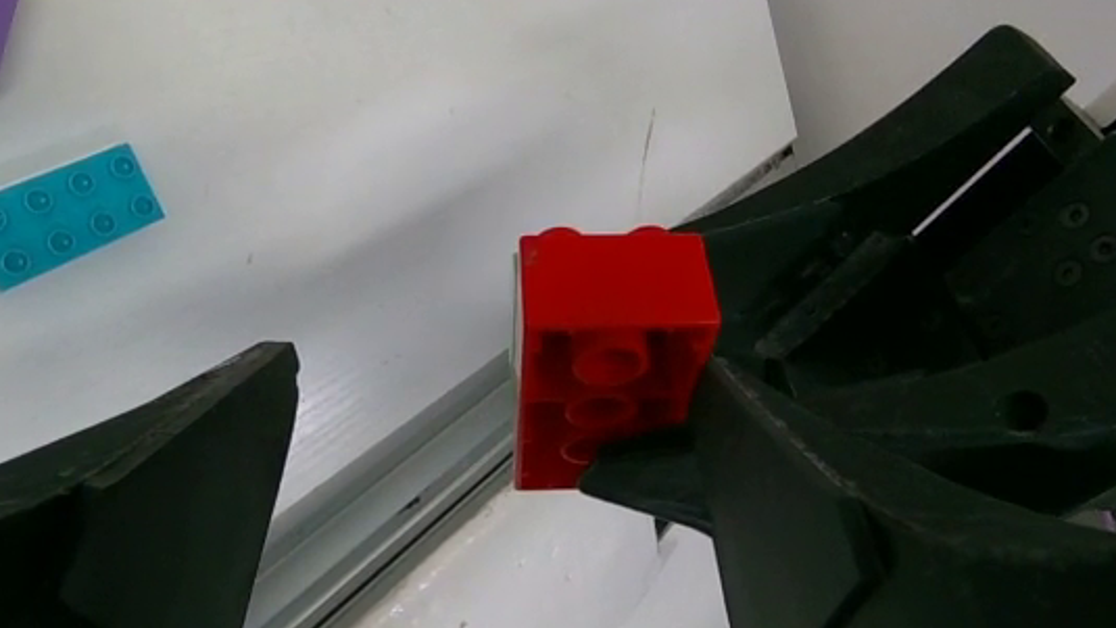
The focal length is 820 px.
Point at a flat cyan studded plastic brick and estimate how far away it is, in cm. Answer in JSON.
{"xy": [57, 211], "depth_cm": 28.7}
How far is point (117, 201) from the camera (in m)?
0.302
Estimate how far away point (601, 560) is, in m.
0.521
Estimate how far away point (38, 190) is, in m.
0.282
